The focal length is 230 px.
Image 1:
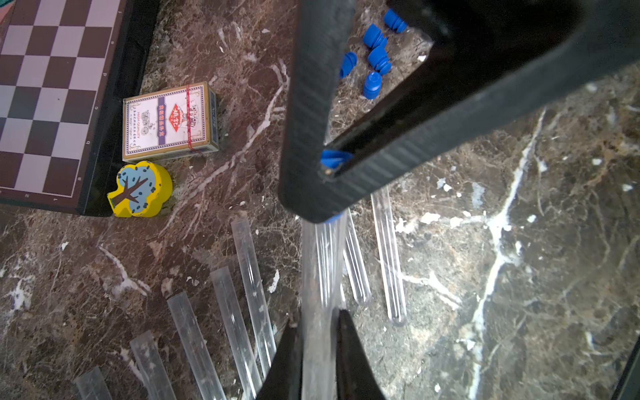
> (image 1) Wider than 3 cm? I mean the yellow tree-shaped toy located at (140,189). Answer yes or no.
Yes
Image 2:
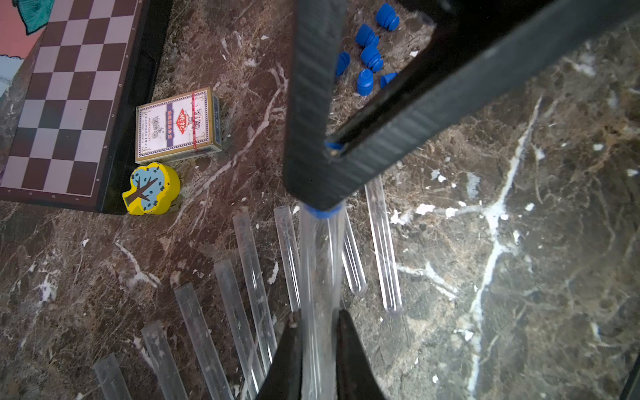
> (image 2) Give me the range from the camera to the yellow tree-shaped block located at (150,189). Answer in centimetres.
22.6 cm
